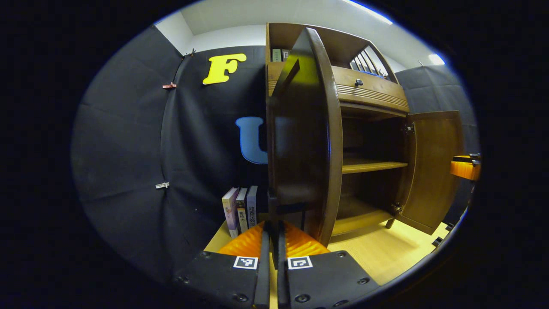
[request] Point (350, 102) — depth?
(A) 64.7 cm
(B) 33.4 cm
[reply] B
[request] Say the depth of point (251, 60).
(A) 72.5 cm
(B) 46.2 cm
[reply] A
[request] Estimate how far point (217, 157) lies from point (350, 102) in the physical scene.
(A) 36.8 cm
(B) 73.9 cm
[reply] B
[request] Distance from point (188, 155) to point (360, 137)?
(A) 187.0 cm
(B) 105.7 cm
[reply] B
